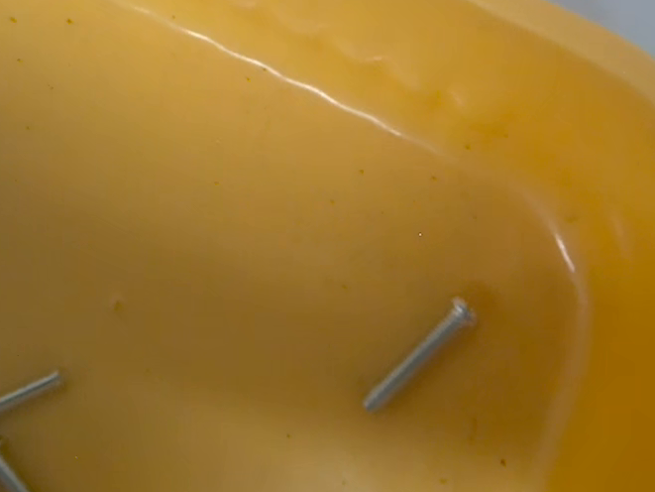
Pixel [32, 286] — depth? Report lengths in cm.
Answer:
17.6 centimeters
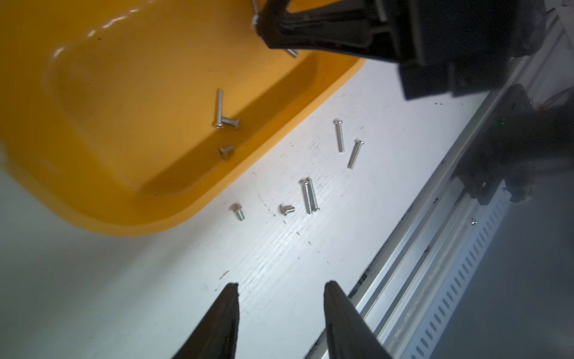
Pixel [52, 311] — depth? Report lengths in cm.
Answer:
14.5 centimeters
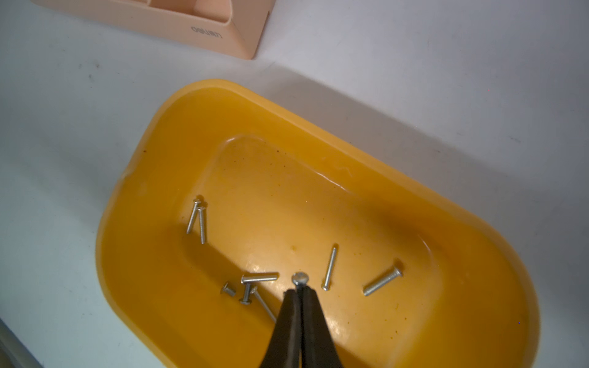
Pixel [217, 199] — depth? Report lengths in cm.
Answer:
19.8 centimeters
